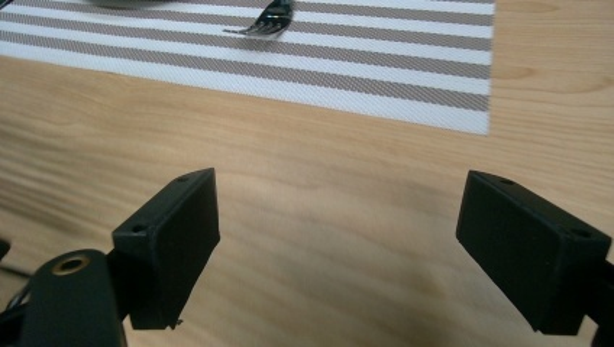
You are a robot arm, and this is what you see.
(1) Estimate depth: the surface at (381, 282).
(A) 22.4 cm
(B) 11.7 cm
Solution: B
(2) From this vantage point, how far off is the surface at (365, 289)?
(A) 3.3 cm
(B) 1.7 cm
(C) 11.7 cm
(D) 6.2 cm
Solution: C
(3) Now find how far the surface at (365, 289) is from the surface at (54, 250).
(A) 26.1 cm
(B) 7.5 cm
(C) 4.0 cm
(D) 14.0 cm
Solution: D
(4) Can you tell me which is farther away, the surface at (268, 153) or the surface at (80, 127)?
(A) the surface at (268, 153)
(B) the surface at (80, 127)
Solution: B
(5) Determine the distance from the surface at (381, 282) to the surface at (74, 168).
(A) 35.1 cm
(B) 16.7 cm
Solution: B
